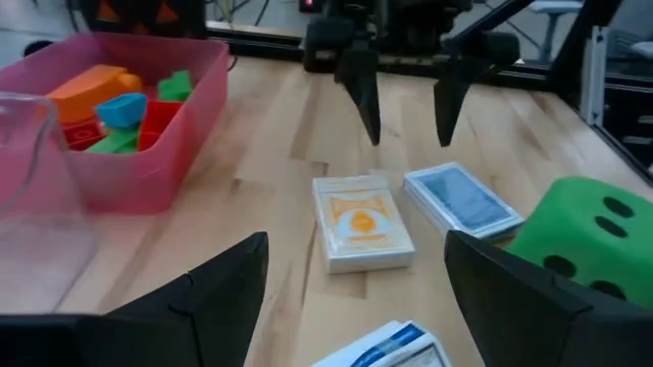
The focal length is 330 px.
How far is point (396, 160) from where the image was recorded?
14.54 inches

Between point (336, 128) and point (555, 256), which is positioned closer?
point (555, 256)

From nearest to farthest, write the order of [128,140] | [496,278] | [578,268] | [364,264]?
[496,278], [578,268], [364,264], [128,140]

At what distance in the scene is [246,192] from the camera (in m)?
0.308

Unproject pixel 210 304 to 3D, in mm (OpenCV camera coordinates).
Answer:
(-24, 24, 66)

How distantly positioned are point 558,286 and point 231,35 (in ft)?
2.114

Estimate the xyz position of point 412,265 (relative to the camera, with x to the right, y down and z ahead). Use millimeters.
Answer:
(65, 62, 259)

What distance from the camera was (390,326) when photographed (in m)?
0.210

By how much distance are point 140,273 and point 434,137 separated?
347mm

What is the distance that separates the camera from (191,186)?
1.009 ft

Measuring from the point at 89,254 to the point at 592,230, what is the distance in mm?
333

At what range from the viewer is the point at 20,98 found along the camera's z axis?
0.644 feet

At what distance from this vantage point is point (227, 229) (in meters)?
0.271

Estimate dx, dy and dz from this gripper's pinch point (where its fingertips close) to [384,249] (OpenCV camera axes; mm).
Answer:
(30, 27, 135)

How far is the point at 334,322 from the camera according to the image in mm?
218

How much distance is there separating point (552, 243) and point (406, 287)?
9.9 centimetres

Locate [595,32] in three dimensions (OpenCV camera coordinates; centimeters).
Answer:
(40.3, -23.5, 49.5)

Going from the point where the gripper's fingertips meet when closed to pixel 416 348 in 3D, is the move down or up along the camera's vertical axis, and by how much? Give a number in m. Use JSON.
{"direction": "down", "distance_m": 0.071}

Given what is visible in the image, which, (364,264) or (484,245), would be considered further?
(364,264)

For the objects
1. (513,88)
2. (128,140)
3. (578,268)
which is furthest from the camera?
(513,88)

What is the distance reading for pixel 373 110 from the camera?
11.07 inches

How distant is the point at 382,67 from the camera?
1.836 ft

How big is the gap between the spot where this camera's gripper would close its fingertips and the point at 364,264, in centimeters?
14.3

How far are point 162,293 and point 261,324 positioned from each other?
16.2cm

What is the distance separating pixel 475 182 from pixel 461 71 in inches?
4.10

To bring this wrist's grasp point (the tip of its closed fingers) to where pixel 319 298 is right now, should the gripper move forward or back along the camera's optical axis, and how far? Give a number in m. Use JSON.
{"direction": "forward", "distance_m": 0.122}
